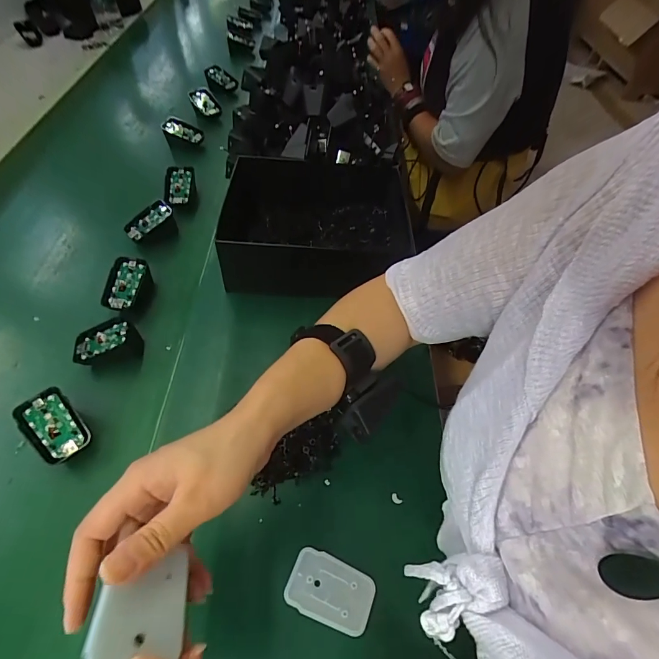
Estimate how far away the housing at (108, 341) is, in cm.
44.5
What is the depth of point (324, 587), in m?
0.319
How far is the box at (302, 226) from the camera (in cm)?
55.0
